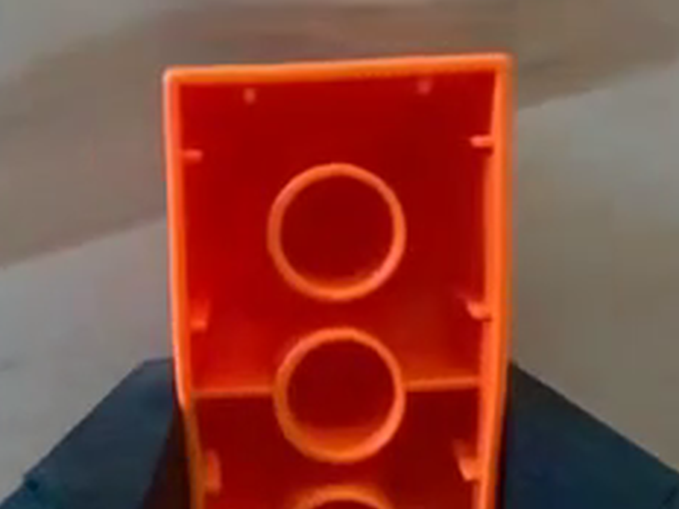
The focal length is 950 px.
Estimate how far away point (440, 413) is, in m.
0.092
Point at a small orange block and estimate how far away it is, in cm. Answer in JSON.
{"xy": [338, 162], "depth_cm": 9.2}
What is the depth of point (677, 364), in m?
0.105
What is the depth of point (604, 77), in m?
0.102
